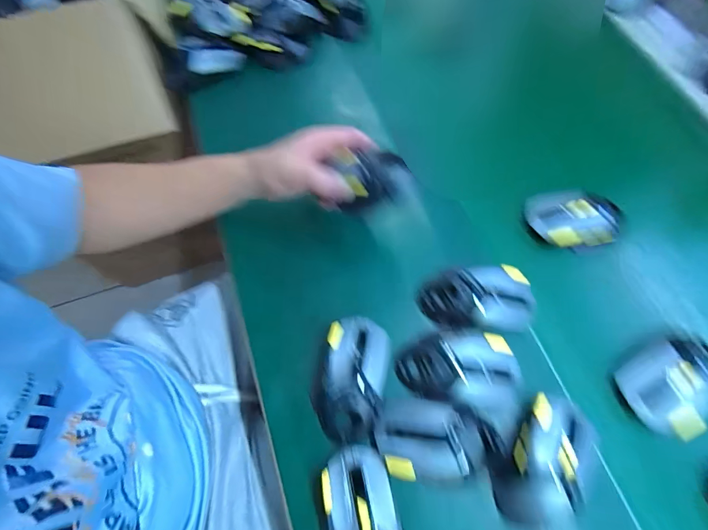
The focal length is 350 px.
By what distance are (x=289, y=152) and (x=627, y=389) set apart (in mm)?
419

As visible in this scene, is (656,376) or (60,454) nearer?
(60,454)

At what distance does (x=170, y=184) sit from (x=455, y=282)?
330mm

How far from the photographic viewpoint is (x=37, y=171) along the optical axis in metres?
0.336

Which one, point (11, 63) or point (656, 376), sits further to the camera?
point (11, 63)

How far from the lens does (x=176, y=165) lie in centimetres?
38.6

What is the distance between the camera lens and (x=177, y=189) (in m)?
0.393

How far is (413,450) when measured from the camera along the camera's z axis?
325 mm

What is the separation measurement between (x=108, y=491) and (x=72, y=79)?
54.2 centimetres

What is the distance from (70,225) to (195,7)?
1.434 feet

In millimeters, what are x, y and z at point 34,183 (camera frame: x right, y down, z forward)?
(-289, -74, 321)

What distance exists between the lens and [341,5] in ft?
1.846

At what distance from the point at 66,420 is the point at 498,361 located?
15.55 inches

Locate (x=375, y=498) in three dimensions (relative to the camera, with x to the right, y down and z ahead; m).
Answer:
(0.019, 0.206, 0.314)

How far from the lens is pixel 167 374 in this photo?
452 mm

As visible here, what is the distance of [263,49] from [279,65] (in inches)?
1.41

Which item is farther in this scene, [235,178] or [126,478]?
[235,178]

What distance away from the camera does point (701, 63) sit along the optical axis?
546mm

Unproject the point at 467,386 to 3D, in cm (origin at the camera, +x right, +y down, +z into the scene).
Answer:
(10.9, 11.6, 34.0)

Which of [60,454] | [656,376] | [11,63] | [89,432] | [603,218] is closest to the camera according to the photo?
[60,454]

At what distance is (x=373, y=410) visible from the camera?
0.343m

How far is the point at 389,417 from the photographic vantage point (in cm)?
33.8

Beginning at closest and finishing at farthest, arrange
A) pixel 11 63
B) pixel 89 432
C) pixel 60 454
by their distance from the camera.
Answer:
pixel 60 454 < pixel 89 432 < pixel 11 63
